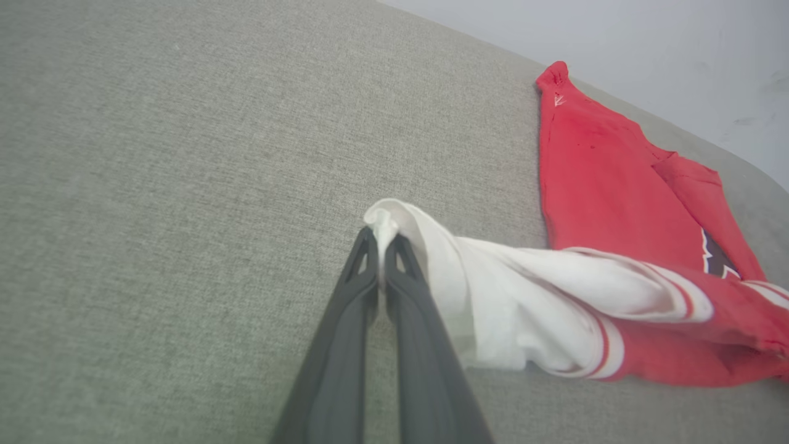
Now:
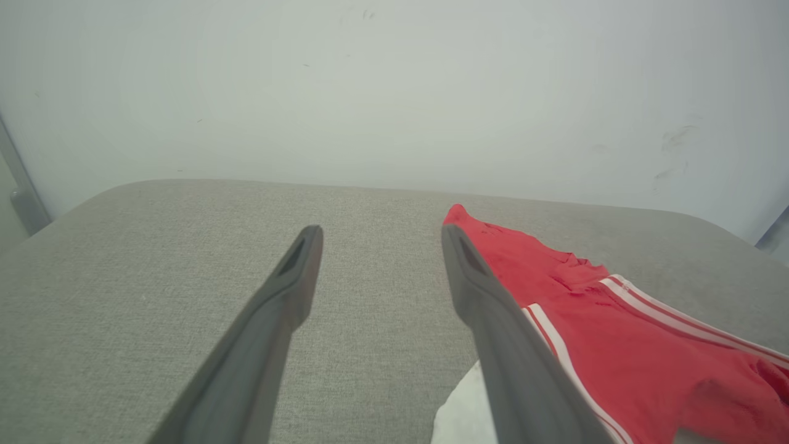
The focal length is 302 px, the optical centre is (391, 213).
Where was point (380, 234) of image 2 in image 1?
[465, 68]
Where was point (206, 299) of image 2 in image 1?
[258, 70]
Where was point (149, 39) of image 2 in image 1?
out of view
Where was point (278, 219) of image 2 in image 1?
[342, 15]
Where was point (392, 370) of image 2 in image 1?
[485, 205]
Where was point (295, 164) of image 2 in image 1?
out of view
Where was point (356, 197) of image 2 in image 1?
[433, 24]
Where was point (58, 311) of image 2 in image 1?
[63, 38]
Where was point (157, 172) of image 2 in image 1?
out of view
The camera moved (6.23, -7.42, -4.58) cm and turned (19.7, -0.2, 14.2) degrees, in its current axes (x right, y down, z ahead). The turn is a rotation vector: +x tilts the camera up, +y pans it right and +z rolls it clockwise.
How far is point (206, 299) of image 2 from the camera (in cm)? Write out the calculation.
Match in image 1: (258, 70)
Lens distortion: small
Without the rotation = (258, 70) rotated by (-19.7, 0.2, -14.2) degrees = (253, 215)
Disparity in y = 215 - 299 = -84 px
Pixels from centre = 215 - 213 = 2 px
Depth = (focal length · move down - pixels from centre · move ahead) / disparity = (302 · (-7.42) - 2 · (-4.58)) / (-84) = (-2240.84 - (-9.16)) / (-84) = -2231.68 / (-84) = 26.6 cm
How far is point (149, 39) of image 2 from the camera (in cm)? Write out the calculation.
Match in image 1: out of view, so can't triangulate
Depth by eye ≈ 49.8 cm
